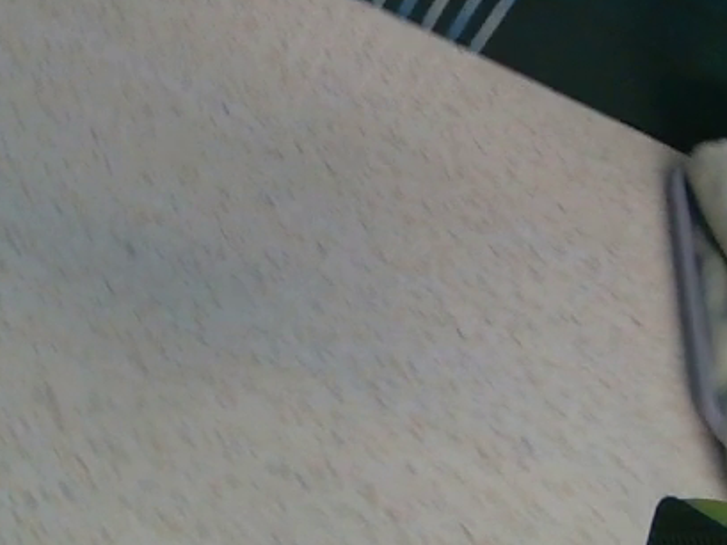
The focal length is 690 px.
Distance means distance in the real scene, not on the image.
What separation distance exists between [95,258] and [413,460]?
0.557 feet

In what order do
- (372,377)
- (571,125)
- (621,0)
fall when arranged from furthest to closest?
(571,125) → (621,0) → (372,377)

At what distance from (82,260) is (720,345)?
343mm

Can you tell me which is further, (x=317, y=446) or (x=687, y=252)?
(x=687, y=252)

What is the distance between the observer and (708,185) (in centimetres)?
45.9

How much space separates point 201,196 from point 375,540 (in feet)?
0.590

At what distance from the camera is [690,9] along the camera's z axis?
438mm

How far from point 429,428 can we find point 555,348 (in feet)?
0.316

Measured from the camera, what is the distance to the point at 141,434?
272 millimetres

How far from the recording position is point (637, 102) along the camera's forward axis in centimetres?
49.7

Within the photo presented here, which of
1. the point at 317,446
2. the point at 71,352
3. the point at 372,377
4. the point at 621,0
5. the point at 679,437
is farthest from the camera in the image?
the point at 621,0

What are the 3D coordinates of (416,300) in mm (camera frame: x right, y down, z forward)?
(27, 15, 360)

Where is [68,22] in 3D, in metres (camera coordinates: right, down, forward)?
(-0.159, -0.135, 0.360)

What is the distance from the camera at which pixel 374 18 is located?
460 mm

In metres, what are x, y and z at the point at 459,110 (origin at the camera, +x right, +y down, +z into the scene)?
(0.060, -0.103, 0.447)

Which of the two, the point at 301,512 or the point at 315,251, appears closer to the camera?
the point at 301,512

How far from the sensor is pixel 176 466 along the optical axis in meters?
0.272

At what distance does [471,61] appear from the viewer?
0.478 metres

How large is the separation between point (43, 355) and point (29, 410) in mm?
24

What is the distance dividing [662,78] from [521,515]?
1.034 ft

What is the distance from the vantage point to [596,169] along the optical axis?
1.550 feet

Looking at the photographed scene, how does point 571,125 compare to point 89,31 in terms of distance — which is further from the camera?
point 571,125

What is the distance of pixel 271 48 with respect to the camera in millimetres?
409
